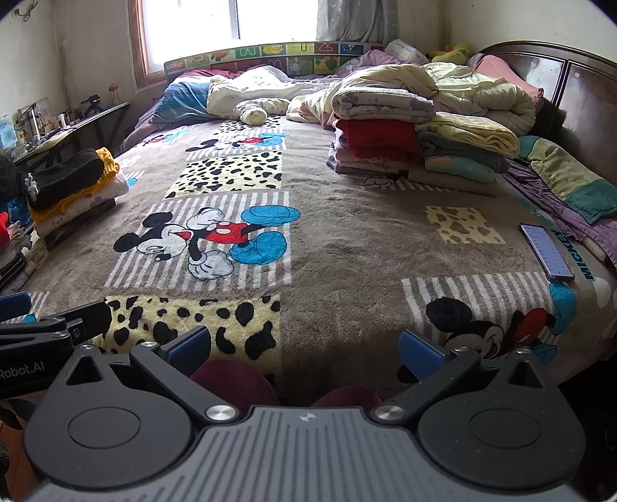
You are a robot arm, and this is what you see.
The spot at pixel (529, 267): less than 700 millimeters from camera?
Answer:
yes
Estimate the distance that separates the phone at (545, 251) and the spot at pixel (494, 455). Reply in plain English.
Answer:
Straight-line distance, the phone at (545, 251) to the spot at pixel (494, 455): 591 millimeters.
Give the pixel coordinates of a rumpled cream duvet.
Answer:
(474, 89)
